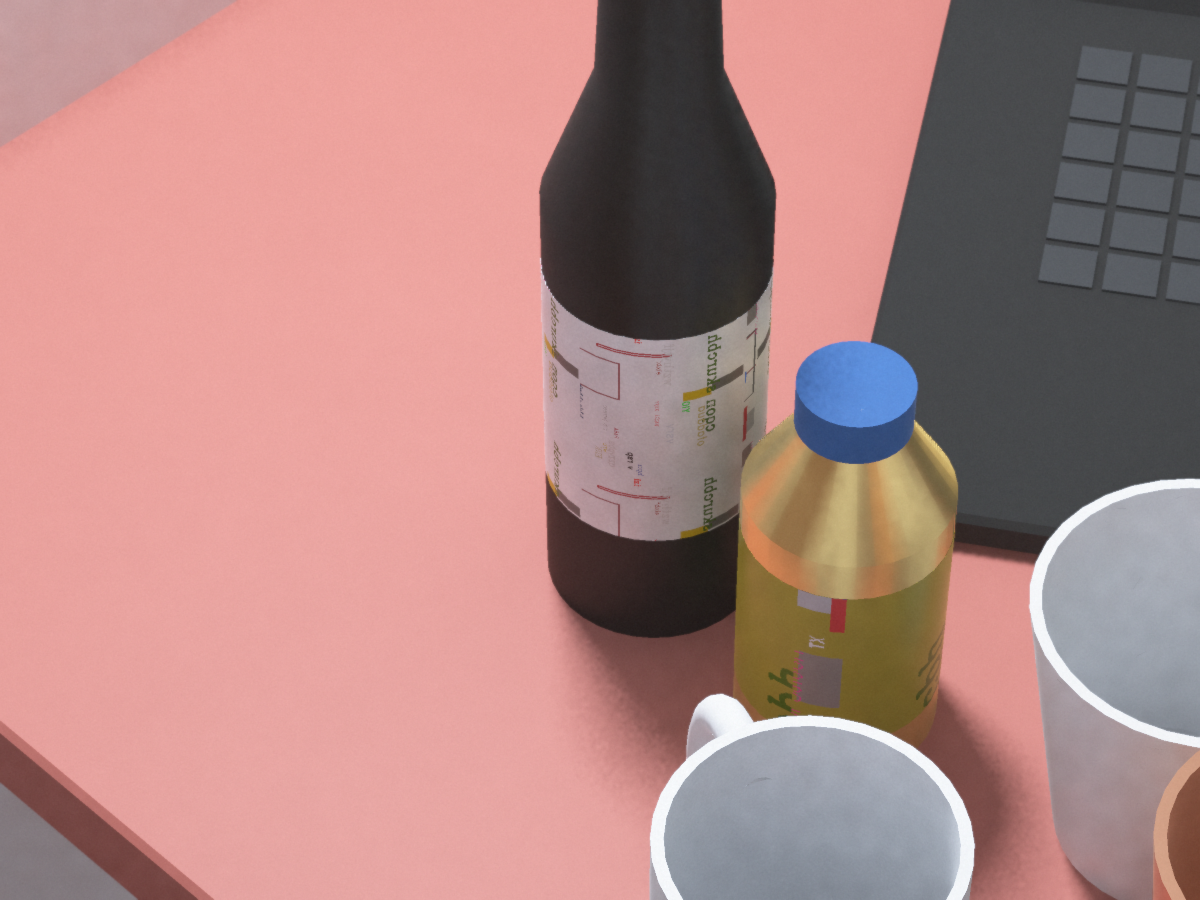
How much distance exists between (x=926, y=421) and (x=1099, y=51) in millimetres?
176

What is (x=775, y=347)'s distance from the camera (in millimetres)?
1039

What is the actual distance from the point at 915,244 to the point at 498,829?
0.244 metres

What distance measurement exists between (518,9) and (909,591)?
342 mm

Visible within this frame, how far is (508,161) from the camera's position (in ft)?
3.599

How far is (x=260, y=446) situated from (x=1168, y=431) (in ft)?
0.858

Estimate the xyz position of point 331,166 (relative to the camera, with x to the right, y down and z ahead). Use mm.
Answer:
(-84, -89, 1096)

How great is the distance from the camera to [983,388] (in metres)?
1.010

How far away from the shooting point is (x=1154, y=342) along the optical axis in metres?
1.023

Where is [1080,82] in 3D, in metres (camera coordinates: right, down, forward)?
(0.152, -0.116, 1.104)

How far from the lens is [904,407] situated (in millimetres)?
852

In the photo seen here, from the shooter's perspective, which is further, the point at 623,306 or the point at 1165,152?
the point at 1165,152

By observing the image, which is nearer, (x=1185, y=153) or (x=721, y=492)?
(x=721, y=492)

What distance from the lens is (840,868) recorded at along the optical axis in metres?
0.834

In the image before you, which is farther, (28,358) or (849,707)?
(28,358)

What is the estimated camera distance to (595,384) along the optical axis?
89.5cm

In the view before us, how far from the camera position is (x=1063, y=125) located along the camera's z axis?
108.9 centimetres
